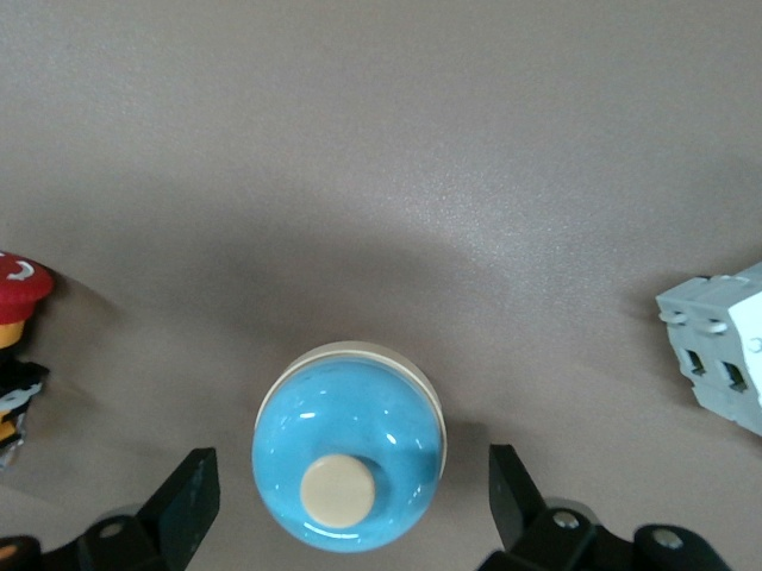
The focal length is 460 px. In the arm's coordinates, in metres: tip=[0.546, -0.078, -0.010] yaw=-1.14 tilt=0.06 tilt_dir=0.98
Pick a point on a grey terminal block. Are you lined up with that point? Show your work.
Grey terminal block: at (720, 345)
Where the gripper would land: (353, 454)
Offset right in the image ≈ 0.106 m
Offset up in the image ≈ 0.045 m
Image right, in the arm's axes = (cos(yaw), sin(yaw)) = (cos(-1.14), sin(-1.14)) = (0.418, -0.909)
Image up, in the arm's axes = (-sin(yaw), cos(yaw)) = (0.909, 0.418)
Move = offset right * image right + offset up * image up = 0.106 * (0.418, -0.909) + 0.045 * (0.909, 0.418) = (0.085, -0.078) m
New position = tip + move = (0.546, -0.078) + (0.085, -0.078) = (0.631, -0.156) m
Length of the move = sqrt(0.085^2 + (-0.078)^2) = 0.115 m
Lined up (within 0.02 m)? 0.115 >= 0.02, so no
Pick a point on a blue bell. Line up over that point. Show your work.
Blue bell: at (348, 465)
Where the gripper would land: (353, 454)
Offset right in the image ≈ 0.003 m
Offset up in the image ≈ 0.015 m (as if seen from straight overhead; perspective puts the point's pixel below the landing spot)
Image right, in the arm's axes = (cos(yaw), sin(yaw)) = (cos(-1.14), sin(-1.14)) = (0.418, -0.909)
Image up, in the arm's axes = (-sin(yaw), cos(yaw)) = (0.909, 0.418)
Move = offset right * image right + offset up * image up = 0.003 * (0.418, -0.909) + 0.015 * (0.909, 0.418) = (0.015, 0.004) m
New position = tip + move = (0.546, -0.078) + (0.015, 0.004) = (0.561, -0.074) m
Length of the move = sqrt(0.015^2 + 0.004^2) = 0.016 m
Already lined up (within 0.02 m)? 0.016 < 0.02, so yes
